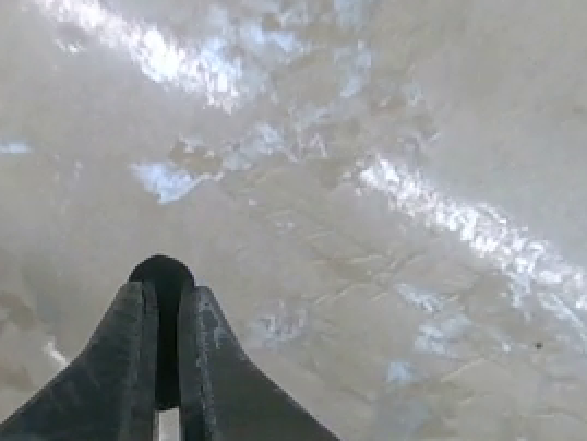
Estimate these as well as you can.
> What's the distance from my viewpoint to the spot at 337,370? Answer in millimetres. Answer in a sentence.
That's 317 millimetres.
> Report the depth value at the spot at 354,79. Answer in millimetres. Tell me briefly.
Close to 328 millimetres.
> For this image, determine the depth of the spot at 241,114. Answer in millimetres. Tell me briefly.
Around 330 millimetres.
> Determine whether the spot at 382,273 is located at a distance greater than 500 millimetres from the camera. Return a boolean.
False
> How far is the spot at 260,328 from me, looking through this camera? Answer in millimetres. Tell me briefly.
Estimated at 321 millimetres.
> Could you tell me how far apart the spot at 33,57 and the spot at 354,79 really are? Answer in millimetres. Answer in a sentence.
It comes to 129 millimetres.
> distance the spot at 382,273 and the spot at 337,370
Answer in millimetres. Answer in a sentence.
That's roughly 39 millimetres.
